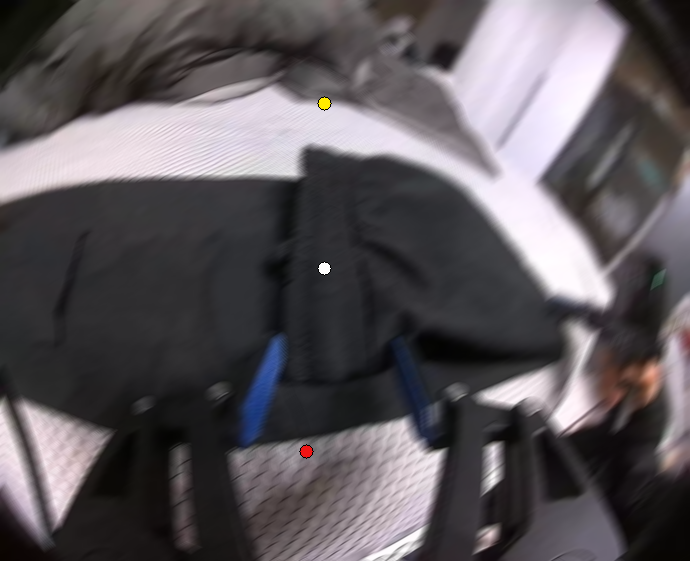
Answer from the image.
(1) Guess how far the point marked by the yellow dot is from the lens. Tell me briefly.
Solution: Its depth is about 0.564 meters.
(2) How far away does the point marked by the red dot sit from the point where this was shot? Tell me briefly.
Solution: Roughly 0.128 meters from the viewpoint.
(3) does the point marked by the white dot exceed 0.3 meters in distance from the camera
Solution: No.
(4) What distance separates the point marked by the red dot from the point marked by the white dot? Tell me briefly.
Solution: About 0.113 meters.
